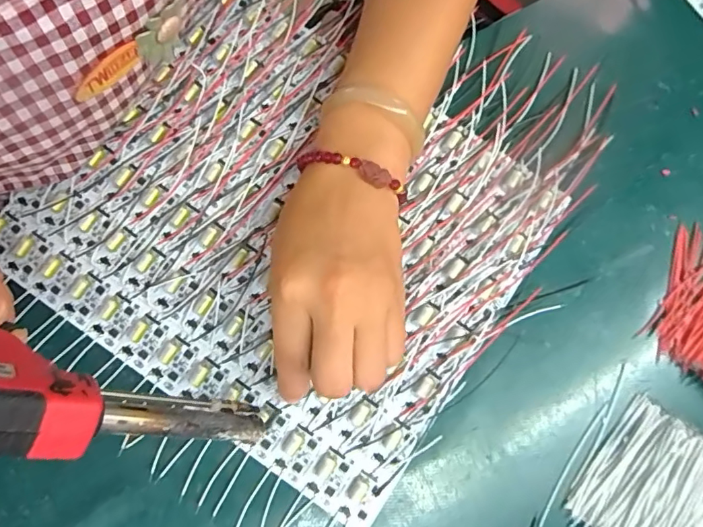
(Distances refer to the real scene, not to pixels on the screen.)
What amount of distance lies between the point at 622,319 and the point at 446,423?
0.13 meters

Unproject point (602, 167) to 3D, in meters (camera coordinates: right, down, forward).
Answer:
(0.160, -0.062, 0.348)

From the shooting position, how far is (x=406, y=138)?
27.7cm

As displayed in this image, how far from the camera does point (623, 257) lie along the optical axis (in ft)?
1.12

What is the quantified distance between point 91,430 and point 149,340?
10.5 centimetres

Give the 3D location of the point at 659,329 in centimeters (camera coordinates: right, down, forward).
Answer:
(18.7, 4.1, 33.3)

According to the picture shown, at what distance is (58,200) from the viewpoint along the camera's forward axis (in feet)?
0.96

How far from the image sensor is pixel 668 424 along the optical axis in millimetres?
313

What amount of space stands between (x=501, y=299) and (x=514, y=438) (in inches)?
3.26

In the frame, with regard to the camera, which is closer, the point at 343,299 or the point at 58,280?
the point at 343,299

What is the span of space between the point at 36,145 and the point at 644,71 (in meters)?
0.39

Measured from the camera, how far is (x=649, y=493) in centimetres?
30.0

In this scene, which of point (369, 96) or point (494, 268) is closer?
point (369, 96)

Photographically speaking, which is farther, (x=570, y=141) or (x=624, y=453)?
(x=570, y=141)

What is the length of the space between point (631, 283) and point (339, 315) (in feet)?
0.69

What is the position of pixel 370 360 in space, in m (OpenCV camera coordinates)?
(0.008, 0.047, 0.242)

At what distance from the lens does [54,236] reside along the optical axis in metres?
0.29

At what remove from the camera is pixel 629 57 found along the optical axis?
36.8 cm

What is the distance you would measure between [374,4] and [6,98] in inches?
8.09

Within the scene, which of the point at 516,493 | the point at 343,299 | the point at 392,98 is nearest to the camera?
the point at 343,299

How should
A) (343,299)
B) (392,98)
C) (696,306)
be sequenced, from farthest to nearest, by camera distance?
(696,306) > (392,98) > (343,299)

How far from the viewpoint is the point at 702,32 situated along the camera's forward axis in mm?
378

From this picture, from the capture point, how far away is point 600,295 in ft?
1.09
